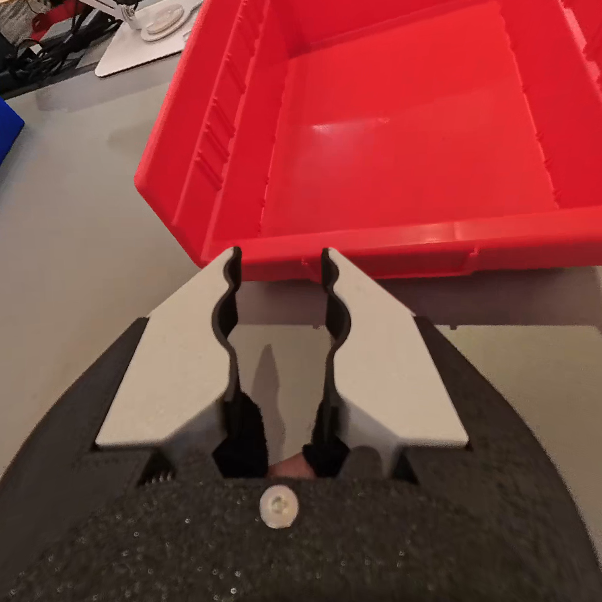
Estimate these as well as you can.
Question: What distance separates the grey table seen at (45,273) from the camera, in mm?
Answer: 302 mm.

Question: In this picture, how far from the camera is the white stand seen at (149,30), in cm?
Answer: 43.0 cm.

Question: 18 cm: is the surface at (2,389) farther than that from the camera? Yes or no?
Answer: Yes.

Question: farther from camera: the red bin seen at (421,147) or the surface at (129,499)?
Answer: The red bin seen at (421,147).

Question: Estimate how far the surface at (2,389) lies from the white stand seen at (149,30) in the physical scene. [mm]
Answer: 492 mm.

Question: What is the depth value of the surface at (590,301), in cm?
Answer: 16.8 cm.

